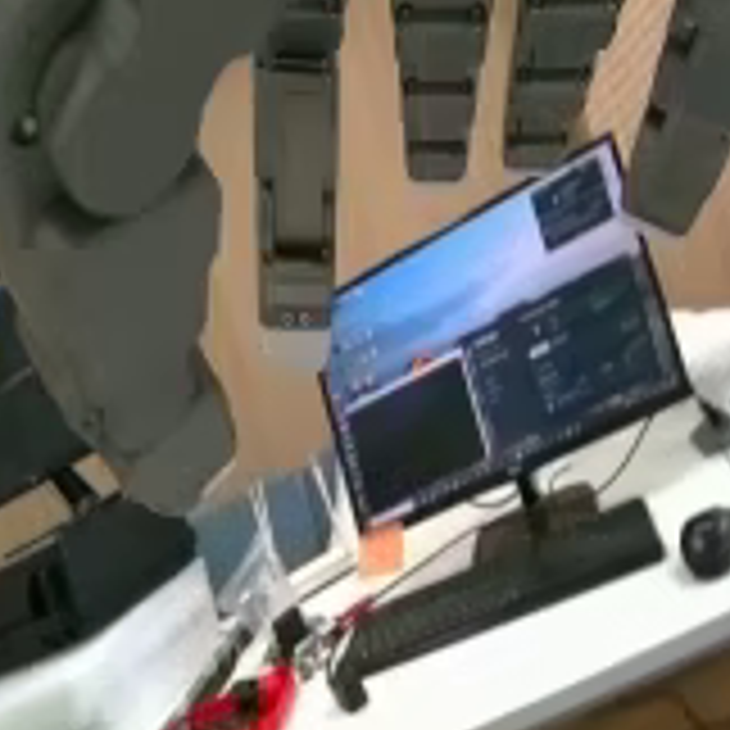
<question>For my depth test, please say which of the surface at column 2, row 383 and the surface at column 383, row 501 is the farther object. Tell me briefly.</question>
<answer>The surface at column 2, row 383.</answer>
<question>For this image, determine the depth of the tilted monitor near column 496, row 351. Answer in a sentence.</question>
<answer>Its depth is about 96.6 cm.</answer>
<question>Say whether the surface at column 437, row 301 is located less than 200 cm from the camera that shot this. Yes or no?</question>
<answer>yes</answer>
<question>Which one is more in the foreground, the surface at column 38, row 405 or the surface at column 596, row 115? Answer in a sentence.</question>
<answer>The surface at column 38, row 405 is the nearer one.</answer>
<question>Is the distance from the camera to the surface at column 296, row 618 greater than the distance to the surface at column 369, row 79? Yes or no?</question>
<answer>no</answer>
